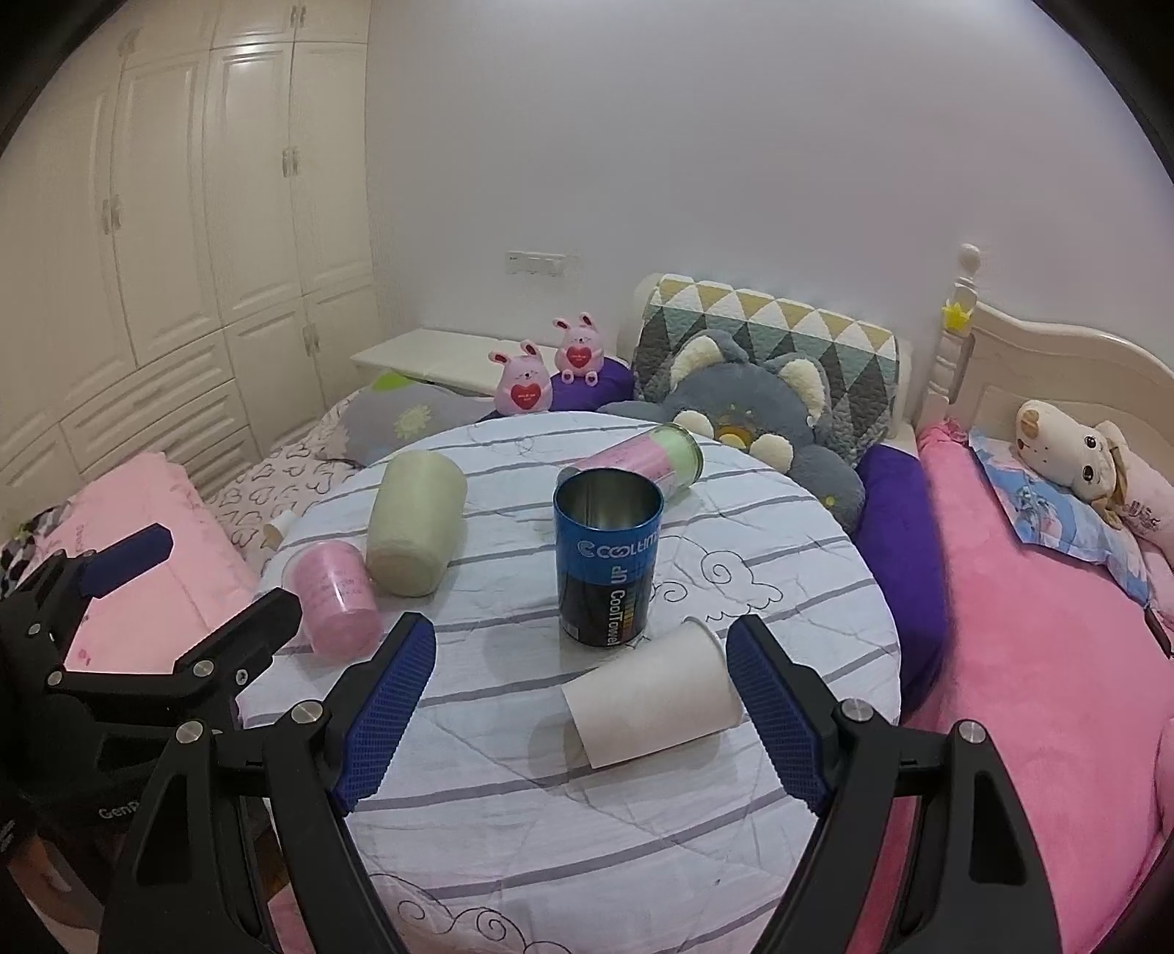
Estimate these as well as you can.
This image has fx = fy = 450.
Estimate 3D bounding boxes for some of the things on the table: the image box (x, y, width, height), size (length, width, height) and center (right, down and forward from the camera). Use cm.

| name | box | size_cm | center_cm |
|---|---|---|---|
| blue and black canister | [554, 469, 109, 179] | [6.6, 6.3, 10.2] | [1.2, 5.7, 28.9] |

